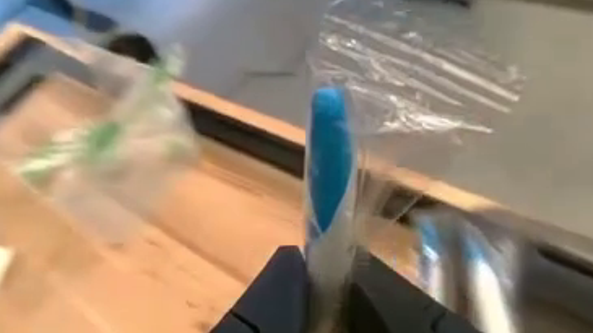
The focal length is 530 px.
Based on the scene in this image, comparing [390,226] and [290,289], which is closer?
[290,289]

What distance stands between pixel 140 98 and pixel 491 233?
0.290 m

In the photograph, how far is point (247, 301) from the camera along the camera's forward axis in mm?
77

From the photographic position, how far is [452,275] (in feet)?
0.885

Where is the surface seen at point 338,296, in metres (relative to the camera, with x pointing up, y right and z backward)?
(-0.022, 0.007, -0.090)

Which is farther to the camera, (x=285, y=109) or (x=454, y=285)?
(x=285, y=109)

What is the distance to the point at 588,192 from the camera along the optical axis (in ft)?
4.229

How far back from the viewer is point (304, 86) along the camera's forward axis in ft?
5.857

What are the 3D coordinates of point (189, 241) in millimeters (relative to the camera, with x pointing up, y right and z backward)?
(-60, -87, -419)

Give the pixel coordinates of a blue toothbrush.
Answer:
(327, 174)

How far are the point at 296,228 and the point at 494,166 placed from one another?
113.3 centimetres

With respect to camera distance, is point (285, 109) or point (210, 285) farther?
point (285, 109)

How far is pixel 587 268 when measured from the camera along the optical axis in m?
0.270

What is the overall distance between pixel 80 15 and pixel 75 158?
7.855 feet

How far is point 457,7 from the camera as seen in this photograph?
1.818 metres

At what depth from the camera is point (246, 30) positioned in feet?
6.843

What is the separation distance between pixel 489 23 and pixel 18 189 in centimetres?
158.7

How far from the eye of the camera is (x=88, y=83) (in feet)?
1.914
